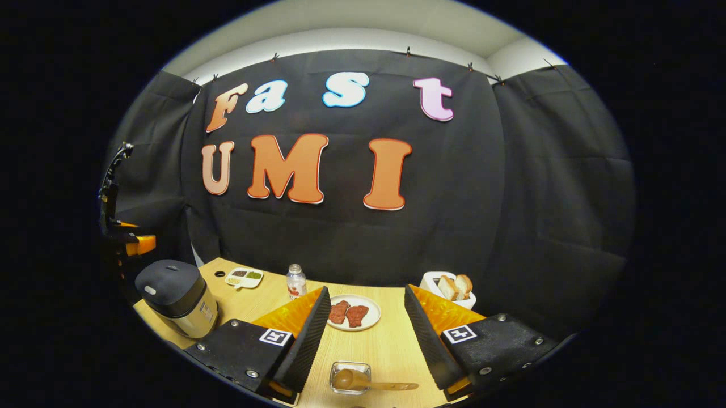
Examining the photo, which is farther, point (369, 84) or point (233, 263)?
point (233, 263)

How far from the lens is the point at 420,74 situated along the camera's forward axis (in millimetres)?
615

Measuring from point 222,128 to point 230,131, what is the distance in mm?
80

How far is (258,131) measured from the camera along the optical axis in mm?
644

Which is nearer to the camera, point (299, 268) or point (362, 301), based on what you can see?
point (299, 268)

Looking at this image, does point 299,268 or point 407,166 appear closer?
point 299,268

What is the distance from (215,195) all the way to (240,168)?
0.233m

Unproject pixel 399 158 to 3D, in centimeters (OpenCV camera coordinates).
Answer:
(13.4, -20.9, 66.1)

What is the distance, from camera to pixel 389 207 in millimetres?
687

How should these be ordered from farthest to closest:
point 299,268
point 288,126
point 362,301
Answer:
point 288,126, point 362,301, point 299,268

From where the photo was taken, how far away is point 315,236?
710mm

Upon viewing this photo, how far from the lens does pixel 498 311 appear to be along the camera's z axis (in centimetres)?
51.7

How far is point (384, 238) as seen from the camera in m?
0.703

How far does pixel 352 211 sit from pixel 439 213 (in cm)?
34.5

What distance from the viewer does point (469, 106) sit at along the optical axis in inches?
25.08

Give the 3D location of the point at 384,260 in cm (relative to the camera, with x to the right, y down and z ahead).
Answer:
(8.2, 24.8, 71.6)

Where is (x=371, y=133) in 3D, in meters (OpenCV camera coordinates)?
(0.027, -0.324, 0.649)

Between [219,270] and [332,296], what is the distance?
1.854 feet

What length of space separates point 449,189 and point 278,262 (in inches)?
32.38

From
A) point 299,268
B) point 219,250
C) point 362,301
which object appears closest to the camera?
point 299,268

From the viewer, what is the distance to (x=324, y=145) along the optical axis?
65.4 centimetres

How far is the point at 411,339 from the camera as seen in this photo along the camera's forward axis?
1.225 ft

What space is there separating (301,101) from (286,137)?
0.651 feet
